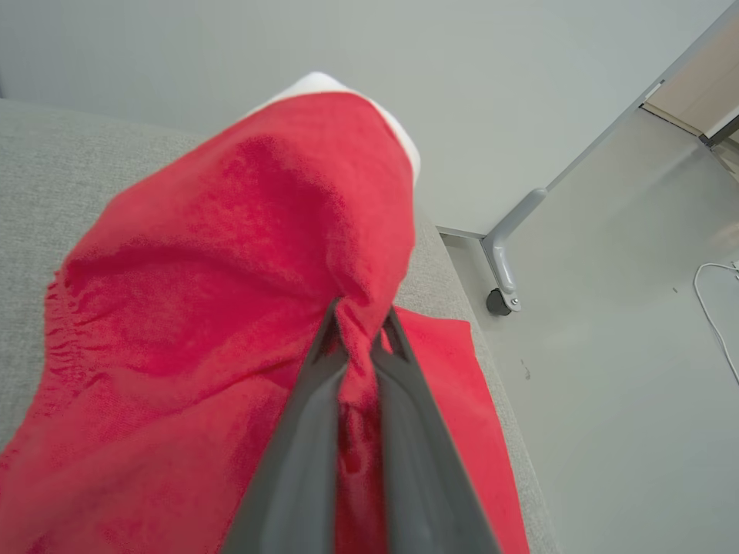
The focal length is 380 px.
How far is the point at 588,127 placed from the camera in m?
0.686

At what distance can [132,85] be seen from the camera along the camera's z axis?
49.6 cm

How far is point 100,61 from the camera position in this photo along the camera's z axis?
46.2cm

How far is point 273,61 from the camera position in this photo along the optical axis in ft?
1.679

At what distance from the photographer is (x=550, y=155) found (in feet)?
2.376

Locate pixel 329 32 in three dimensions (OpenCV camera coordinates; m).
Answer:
(-0.054, -0.327, 0.497)

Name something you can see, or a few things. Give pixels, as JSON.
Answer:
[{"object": "red cloth", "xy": [222, 308]}]

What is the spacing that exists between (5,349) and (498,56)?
0.657 m

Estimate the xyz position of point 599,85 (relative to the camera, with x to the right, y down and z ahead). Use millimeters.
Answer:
(374, -312, 630)

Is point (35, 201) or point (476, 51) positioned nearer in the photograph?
point (35, 201)

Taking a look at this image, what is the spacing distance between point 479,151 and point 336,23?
0.340 metres

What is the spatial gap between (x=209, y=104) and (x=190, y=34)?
0.097 metres

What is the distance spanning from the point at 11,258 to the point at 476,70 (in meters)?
0.615

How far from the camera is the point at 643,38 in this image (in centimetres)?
56.7

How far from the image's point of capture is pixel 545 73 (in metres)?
0.612

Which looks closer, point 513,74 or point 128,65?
point 128,65

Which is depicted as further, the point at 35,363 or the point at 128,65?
the point at 128,65

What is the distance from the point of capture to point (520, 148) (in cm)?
71.0
